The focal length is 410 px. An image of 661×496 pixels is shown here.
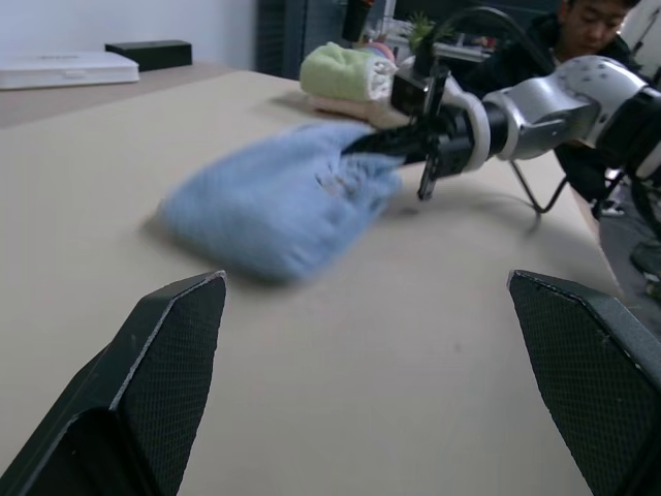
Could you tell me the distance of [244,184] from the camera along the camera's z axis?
0.279 metres

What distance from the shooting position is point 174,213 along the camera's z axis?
27.4cm

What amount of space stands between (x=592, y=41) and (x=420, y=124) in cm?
109.1

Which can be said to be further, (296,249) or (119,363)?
(296,249)

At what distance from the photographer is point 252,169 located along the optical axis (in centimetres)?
29.1

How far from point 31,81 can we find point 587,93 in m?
0.653

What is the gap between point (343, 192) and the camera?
296 mm

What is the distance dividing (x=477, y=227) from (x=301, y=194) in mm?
176

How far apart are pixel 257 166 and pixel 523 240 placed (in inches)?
9.27

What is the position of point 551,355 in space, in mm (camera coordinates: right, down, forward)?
(46, 22, 83)

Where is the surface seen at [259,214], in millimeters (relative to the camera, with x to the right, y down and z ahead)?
(-43, -22, 249)

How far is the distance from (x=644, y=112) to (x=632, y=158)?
0.118 ft

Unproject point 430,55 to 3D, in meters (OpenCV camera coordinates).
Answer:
(0.089, -0.172, 0.356)

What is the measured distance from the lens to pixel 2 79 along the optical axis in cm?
51.1

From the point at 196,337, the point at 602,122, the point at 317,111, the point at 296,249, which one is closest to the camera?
the point at 196,337

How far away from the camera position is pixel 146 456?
6.2 centimetres

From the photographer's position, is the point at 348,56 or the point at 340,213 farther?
the point at 348,56

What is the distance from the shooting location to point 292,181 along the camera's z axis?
0.934 feet

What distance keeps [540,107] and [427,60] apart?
106 millimetres

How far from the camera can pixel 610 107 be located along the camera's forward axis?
0.331 meters

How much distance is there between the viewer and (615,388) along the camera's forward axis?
0.212ft

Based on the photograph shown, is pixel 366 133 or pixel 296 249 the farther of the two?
pixel 366 133

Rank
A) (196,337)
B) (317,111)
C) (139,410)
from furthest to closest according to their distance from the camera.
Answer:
(317,111), (196,337), (139,410)
